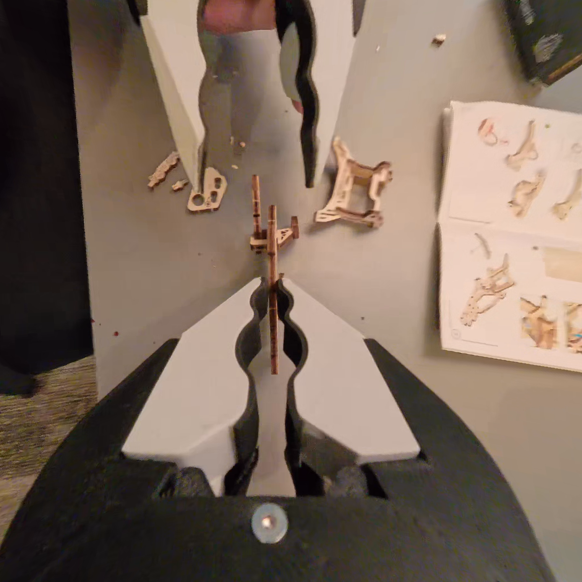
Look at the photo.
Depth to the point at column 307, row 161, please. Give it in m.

0.169 meters or so.

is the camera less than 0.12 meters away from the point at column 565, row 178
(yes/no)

No.

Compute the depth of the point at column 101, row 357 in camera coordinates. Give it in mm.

I'd estimate 175 millimeters.

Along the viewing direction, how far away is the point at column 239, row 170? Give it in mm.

Approximately 212 millimeters.

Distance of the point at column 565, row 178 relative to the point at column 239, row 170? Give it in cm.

Around 22.0 centimeters, point to point.

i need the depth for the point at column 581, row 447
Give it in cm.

The point at column 581, row 447 sits about 19.6 centimeters away.

